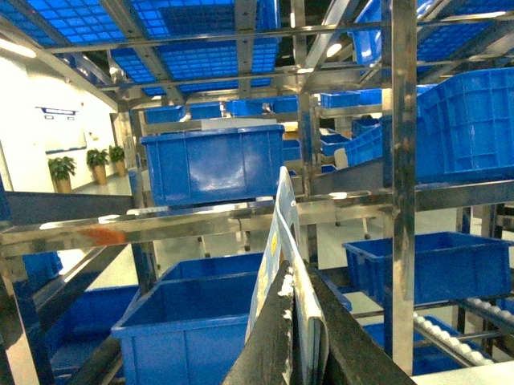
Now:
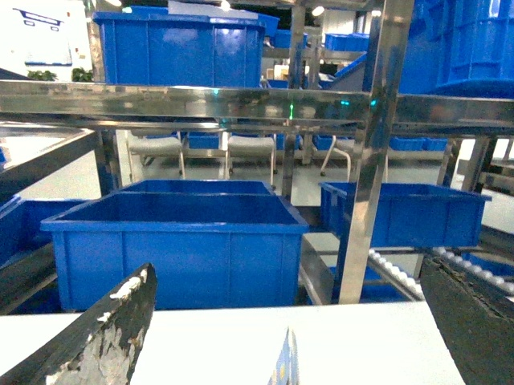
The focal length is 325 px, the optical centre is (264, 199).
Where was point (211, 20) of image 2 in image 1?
[238, 130]
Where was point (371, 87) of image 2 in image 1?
[392, 185]
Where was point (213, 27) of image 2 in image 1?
[240, 136]
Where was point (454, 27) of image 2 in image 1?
[451, 127]
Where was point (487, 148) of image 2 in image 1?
hidden
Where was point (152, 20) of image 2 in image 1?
[189, 137]
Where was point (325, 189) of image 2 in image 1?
[350, 251]
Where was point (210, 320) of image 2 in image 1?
out of view
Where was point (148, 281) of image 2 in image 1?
on the gripper
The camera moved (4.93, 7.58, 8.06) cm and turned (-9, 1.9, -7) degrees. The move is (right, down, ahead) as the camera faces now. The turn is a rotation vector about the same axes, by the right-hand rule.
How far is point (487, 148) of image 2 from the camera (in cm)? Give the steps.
Same point in image 1: hidden, so can't triangulate
Depth by eye: about 118.9 cm
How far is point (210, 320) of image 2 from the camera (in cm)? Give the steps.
Same point in image 1: out of view, so can't triangulate
Depth by eye: about 51.5 cm
